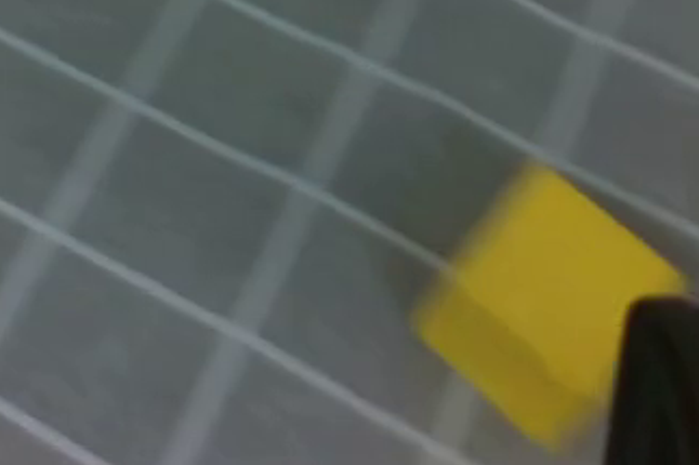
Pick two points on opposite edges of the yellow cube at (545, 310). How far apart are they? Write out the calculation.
Real size: about 4.9 cm
Endpoints: (479, 392), (618, 221)
Size in pixels = sqrt((618 - 479)^2 + (392 - 221)^2) = 220 px
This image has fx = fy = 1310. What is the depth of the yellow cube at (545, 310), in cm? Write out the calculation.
Distance from the camera = focal length * real size / size in pixels = 1310 * 4.9 / 220 = 29.2 cm
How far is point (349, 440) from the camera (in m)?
0.286
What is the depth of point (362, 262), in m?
0.307
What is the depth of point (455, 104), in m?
0.332
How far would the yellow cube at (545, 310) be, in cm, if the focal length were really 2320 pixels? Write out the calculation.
Distance from the camera = focal length * real size / size in pixels = 2320 * 4.9 / 220 = 51.7 cm
